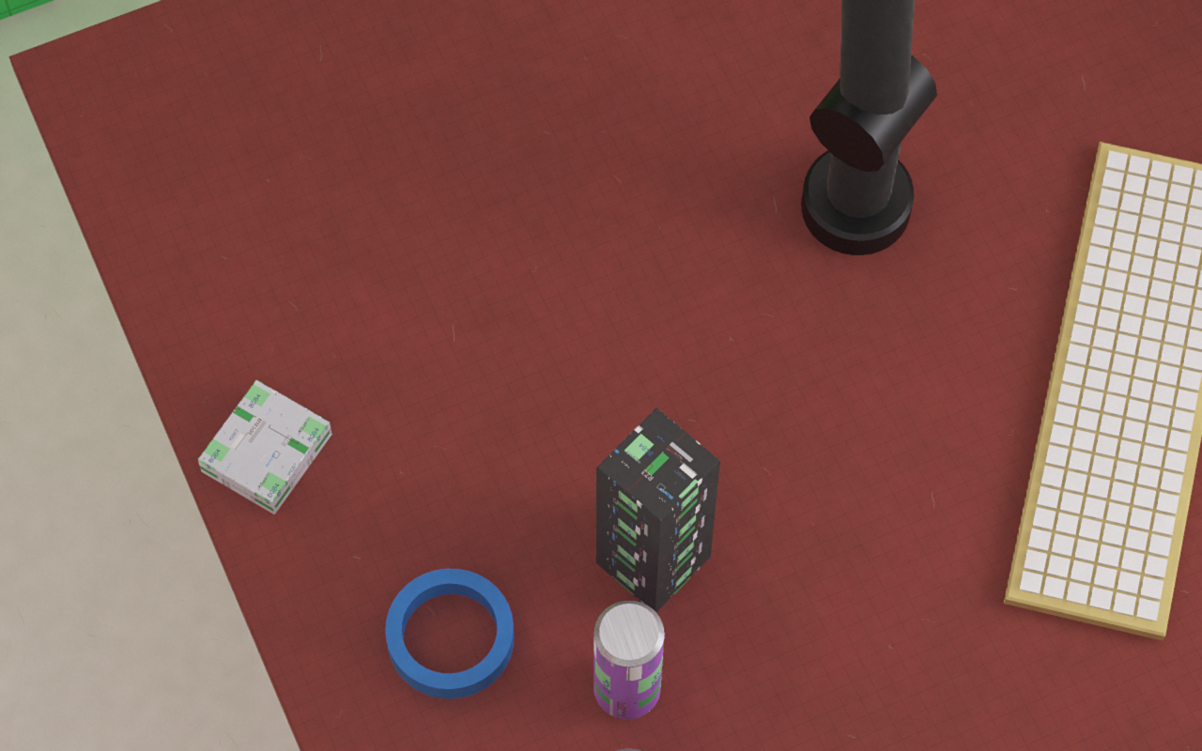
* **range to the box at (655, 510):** 7 feet
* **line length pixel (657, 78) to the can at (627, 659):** 2 feet
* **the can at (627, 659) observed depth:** 7 feet
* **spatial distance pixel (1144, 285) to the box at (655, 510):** 2 feet
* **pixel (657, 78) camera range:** 8 feet
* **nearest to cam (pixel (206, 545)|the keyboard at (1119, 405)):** the keyboard at (1119, 405)
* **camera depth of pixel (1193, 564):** 8 feet
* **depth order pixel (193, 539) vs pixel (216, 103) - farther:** pixel (193, 539)
